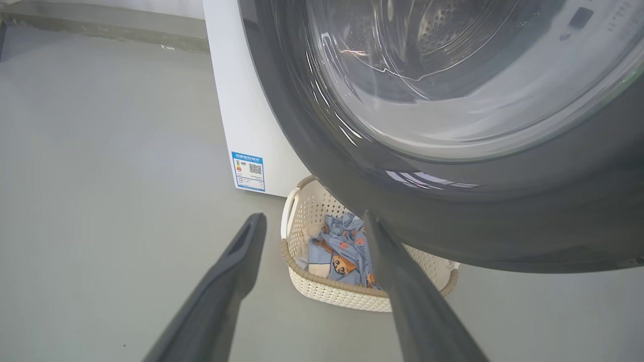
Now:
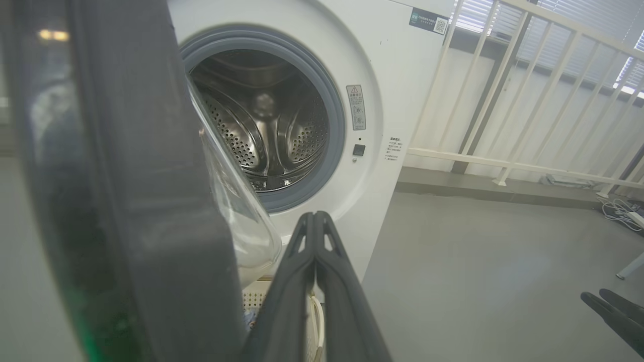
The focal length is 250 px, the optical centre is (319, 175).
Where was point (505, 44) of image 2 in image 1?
out of view
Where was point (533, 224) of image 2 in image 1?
out of view
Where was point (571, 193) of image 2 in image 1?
out of view
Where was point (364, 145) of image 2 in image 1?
[596, 11]
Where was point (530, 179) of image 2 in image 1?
out of view
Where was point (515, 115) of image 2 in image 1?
out of view
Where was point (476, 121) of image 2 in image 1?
out of view
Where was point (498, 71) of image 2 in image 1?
out of view
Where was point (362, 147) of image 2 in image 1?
[591, 14]
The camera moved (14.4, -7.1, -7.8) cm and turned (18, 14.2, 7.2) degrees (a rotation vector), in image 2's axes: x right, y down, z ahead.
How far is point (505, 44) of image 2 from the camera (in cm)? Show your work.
Same point in image 1: out of view, so can't triangulate
Estimated depth: about 125.0 cm
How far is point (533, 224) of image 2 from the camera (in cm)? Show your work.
Same point in image 1: out of view, so can't triangulate
Estimated depth: about 131.1 cm
